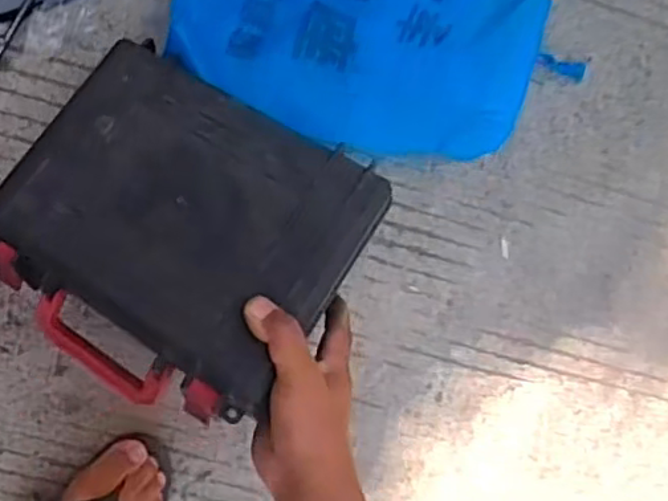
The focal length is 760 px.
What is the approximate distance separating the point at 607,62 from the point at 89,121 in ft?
1.946

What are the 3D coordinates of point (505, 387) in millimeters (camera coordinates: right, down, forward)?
(182, 151, 958)

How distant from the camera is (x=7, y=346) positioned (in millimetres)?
743

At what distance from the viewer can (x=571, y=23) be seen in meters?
0.890

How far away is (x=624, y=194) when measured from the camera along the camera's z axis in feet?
3.155

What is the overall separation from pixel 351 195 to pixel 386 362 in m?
0.352

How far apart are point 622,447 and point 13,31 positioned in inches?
32.74

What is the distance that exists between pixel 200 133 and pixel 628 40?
0.538 metres

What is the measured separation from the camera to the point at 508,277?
36.72 inches

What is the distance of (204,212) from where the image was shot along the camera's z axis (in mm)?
592

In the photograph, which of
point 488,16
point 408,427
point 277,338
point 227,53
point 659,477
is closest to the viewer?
point 277,338

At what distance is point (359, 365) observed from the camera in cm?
89.4

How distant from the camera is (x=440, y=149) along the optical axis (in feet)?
2.730

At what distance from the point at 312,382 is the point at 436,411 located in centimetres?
41.6

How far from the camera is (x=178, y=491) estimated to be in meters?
0.851

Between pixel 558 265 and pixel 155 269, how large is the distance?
1.747 feet

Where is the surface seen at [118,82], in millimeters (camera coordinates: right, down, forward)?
(-183, -142, 617)

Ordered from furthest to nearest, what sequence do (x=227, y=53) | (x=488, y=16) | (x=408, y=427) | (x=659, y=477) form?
1. (x=659, y=477)
2. (x=408, y=427)
3. (x=488, y=16)
4. (x=227, y=53)

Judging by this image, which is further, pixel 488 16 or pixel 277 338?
pixel 488 16

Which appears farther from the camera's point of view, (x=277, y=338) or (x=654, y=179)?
(x=654, y=179)

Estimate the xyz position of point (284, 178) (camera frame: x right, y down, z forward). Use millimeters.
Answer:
(-41, -57, 602)

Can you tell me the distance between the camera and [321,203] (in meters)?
0.594
